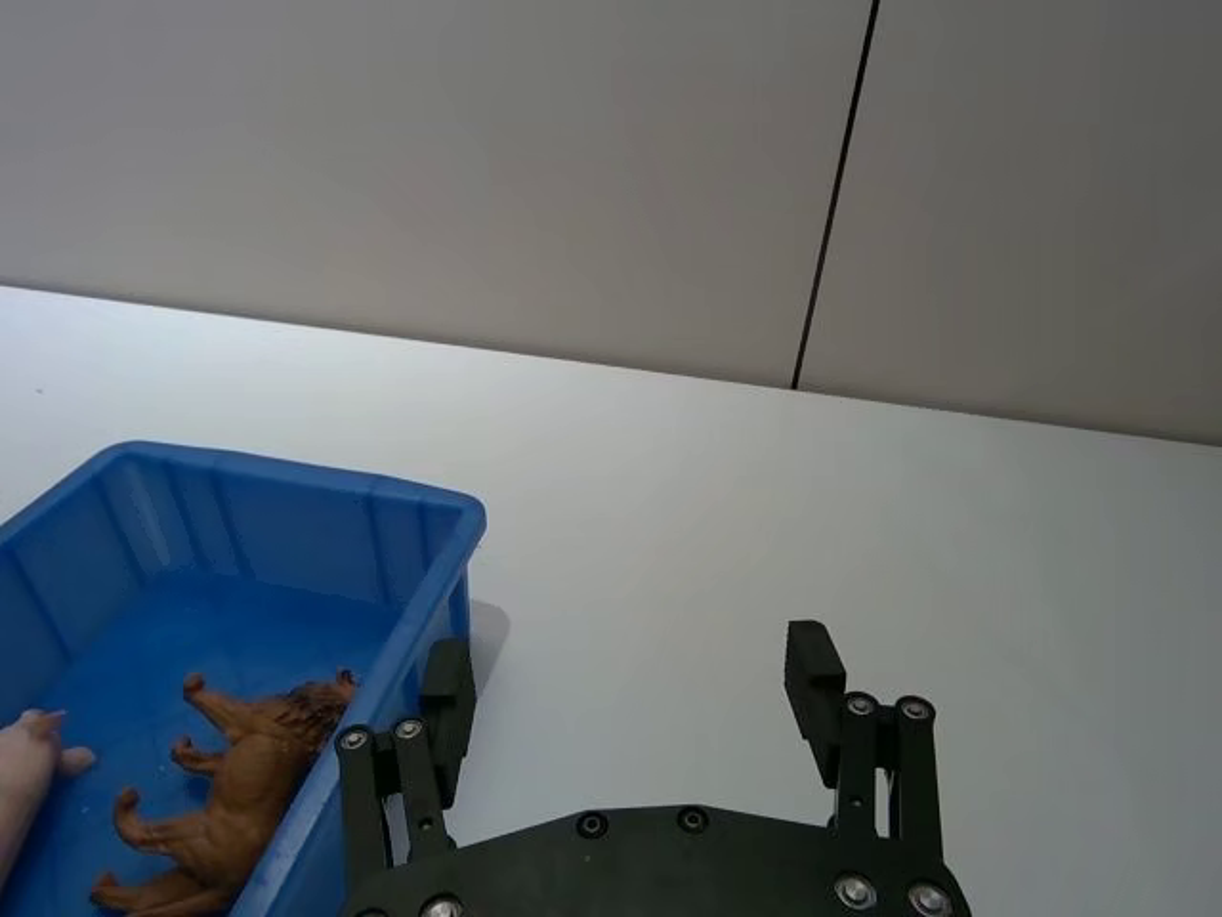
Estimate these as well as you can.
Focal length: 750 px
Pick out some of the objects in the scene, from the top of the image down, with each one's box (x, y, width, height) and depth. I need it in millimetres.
blue plastic bin: [0, 443, 485, 474]; 355 mm
brown lion figurine: [90, 671, 267, 246]; 256 mm

